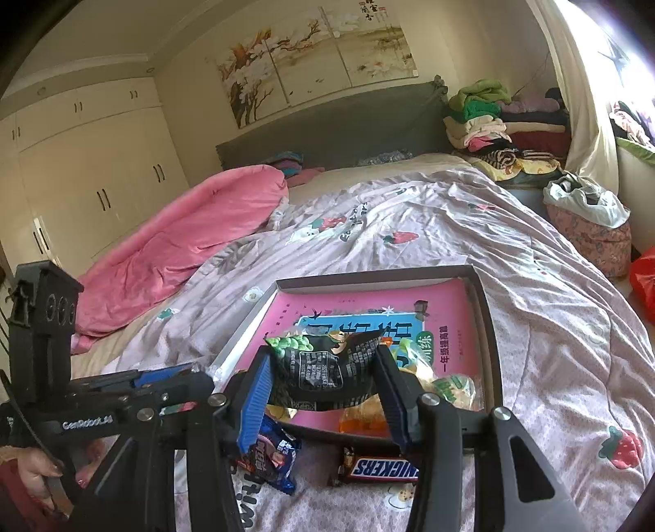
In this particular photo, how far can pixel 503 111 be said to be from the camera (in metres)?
0.99

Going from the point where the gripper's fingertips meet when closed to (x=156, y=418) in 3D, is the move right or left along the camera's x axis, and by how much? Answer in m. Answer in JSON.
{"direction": "left", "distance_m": 0.058}

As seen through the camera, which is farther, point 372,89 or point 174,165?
point 174,165

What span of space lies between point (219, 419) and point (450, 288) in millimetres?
302

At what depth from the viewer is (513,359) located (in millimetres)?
192

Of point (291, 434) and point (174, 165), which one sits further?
point (174, 165)

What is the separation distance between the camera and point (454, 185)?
2.195 ft

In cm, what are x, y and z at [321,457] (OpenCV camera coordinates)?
(-0.3, 14.9, 18.3)

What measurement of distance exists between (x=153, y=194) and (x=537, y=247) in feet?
9.79

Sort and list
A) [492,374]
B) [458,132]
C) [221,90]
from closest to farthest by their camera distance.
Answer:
[492,374] → [458,132] → [221,90]

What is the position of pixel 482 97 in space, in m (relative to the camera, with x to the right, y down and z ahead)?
(1.013, -1.216, 1.021)

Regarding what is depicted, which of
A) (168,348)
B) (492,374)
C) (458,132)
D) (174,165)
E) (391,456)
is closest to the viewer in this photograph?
(391,456)

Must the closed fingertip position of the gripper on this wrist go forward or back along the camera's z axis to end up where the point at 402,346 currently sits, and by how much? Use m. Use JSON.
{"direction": "forward", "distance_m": 0.083}

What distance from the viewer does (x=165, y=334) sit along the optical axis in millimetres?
390

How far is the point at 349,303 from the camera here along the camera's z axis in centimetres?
34.7

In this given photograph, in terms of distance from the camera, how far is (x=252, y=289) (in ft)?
1.40

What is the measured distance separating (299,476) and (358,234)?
18.76 inches

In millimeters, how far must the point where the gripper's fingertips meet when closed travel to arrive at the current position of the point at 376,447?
101

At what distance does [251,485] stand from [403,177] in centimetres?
98.0

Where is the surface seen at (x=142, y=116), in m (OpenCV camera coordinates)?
(-2.082, -1.939, 1.792)

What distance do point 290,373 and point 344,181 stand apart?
1.35m

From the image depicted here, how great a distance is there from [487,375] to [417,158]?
5.567 feet

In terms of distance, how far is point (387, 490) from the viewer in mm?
143

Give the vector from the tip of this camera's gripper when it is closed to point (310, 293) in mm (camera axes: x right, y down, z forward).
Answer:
(-23, -26, 265)

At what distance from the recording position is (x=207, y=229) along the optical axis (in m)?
0.76

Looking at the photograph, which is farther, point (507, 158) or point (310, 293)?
point (507, 158)

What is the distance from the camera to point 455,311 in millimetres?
266
